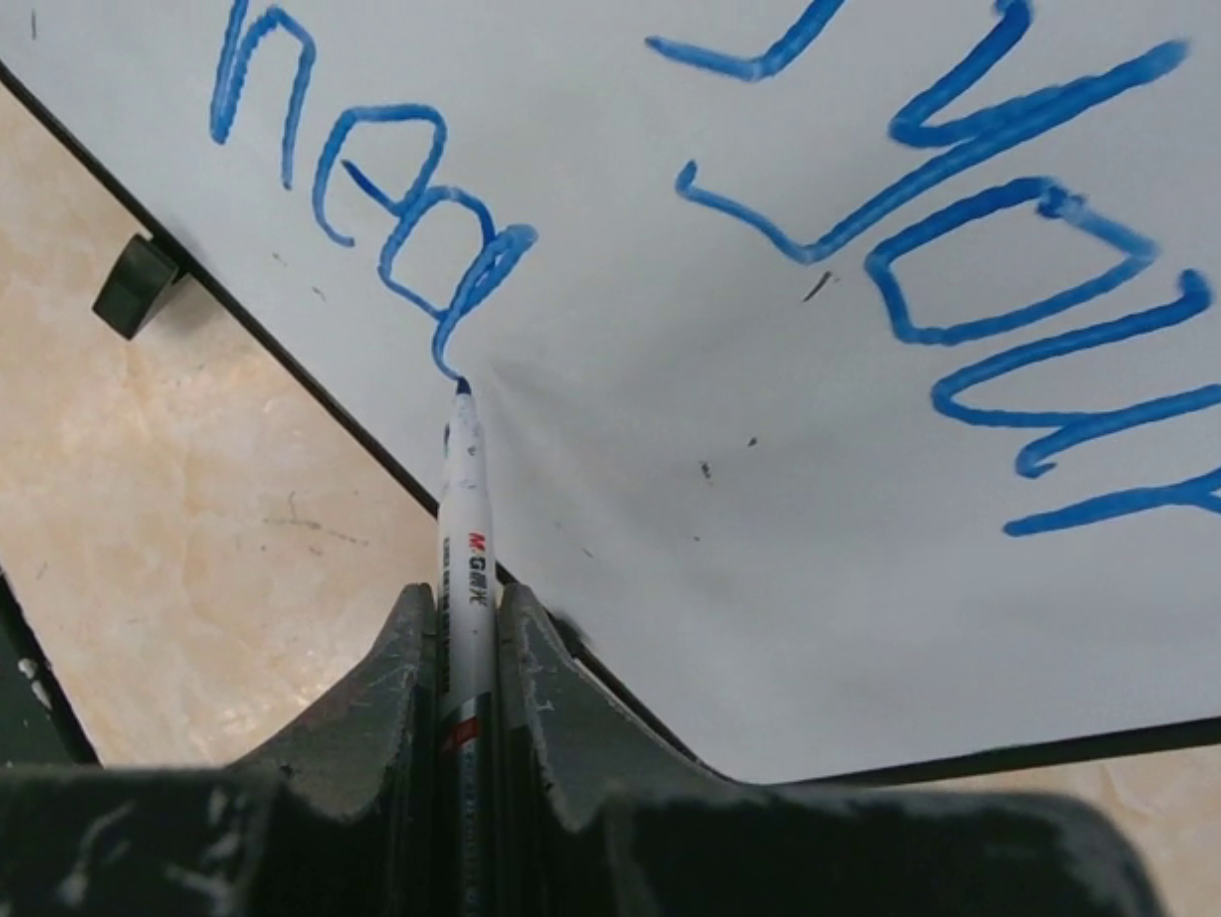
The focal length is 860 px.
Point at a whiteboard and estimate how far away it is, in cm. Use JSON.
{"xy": [868, 269], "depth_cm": 13.6}
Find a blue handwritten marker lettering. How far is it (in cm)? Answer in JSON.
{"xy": [1037, 189], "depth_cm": 11.7}
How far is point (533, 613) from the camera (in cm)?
11.9
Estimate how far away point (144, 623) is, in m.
0.27
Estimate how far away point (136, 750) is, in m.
0.27
